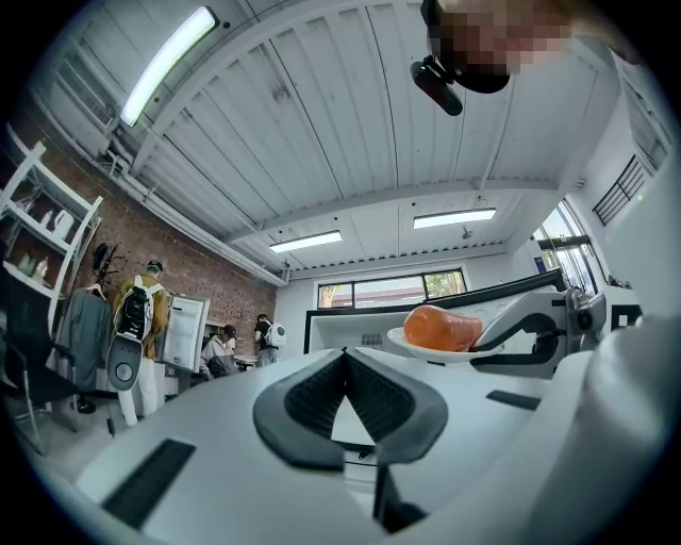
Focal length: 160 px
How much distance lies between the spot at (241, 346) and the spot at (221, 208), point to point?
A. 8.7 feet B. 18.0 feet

A

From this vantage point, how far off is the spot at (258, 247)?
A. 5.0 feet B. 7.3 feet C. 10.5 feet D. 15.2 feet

C

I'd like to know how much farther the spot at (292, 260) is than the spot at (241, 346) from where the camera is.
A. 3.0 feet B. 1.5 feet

A

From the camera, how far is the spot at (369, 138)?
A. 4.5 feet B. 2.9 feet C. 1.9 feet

A

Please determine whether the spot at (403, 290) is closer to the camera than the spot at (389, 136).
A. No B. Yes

A

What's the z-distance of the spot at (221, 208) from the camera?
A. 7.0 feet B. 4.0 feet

A

